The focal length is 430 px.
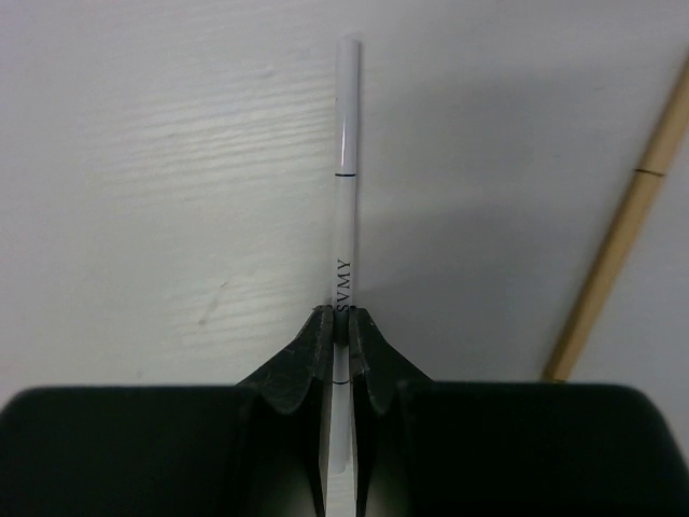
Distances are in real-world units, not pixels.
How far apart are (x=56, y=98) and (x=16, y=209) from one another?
0.142ft

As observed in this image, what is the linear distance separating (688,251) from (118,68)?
0.192 m

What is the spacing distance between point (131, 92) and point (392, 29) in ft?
0.279

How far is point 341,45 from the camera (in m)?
0.128

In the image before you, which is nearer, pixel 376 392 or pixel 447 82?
pixel 376 392

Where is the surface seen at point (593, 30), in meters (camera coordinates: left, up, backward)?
(-0.073, 0.065, -0.121)

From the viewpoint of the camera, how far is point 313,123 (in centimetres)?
13.4

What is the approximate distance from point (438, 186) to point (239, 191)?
6.6cm

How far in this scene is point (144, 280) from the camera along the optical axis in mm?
153

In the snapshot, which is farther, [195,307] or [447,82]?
[195,307]

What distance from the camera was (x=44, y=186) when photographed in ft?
0.483

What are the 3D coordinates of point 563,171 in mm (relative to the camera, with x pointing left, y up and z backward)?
(-70, 27, -132)

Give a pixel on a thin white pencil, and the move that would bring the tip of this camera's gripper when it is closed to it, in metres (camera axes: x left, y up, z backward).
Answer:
[345,162], offset (-0.001, 0.051, 0.012)

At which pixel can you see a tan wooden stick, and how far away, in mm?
[624, 215], 133 mm

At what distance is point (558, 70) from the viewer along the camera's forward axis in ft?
0.409

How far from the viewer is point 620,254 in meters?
0.136

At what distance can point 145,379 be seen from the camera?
164 millimetres

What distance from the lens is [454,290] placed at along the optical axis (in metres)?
0.145

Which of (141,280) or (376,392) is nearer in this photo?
(376,392)
